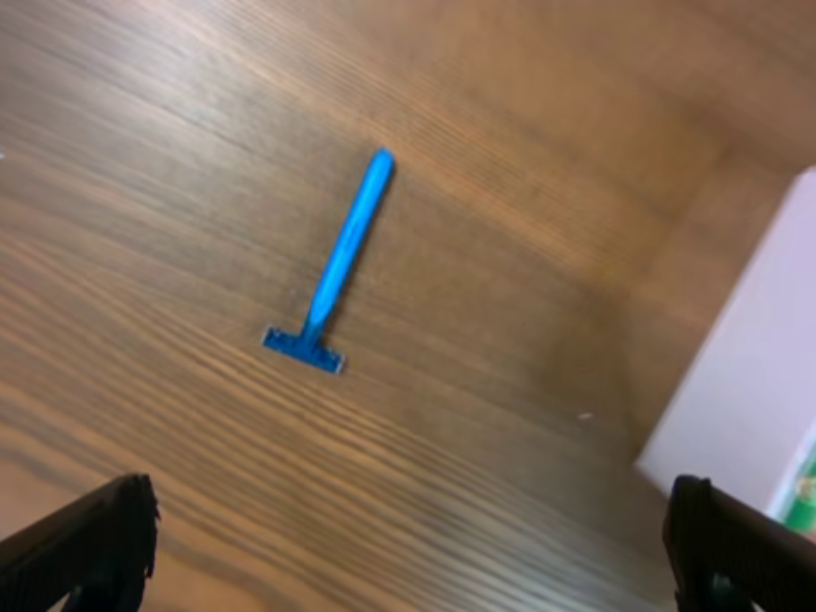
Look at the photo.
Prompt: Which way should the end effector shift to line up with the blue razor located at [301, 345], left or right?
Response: Left.

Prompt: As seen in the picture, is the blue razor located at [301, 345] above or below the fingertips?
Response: Above.

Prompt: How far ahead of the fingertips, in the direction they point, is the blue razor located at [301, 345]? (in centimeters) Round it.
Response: 17cm.

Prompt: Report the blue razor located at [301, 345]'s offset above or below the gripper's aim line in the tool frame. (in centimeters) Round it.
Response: Down 7cm.

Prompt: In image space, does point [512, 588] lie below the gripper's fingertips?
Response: Yes.

